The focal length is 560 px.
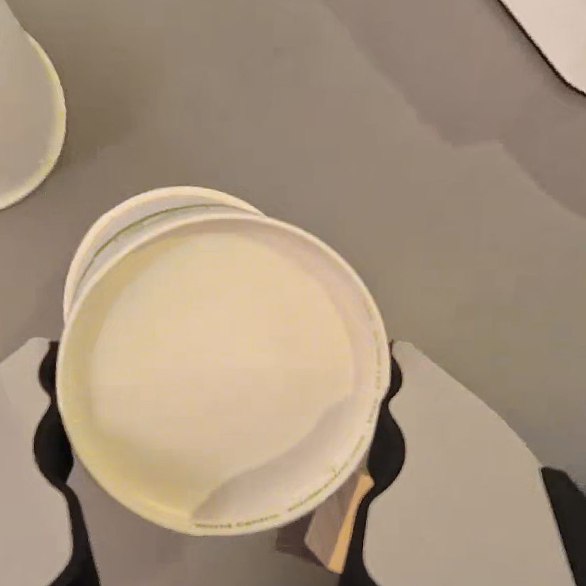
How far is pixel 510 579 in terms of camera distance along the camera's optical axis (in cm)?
7.0

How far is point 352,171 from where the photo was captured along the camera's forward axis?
27.4 centimetres

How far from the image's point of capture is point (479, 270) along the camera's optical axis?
279 mm

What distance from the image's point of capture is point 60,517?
0.231 ft

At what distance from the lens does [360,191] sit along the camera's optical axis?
0.897ft

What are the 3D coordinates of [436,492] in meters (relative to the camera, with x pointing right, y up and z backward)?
(0.021, -0.031, -0.083)

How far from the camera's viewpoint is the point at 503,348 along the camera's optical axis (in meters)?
0.275

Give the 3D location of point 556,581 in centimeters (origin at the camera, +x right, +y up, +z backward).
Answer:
(3.3, -3.7, -7.0)

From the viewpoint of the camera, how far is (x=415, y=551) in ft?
0.236

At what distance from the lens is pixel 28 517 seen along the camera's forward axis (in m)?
0.070

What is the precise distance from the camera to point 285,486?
10.9cm
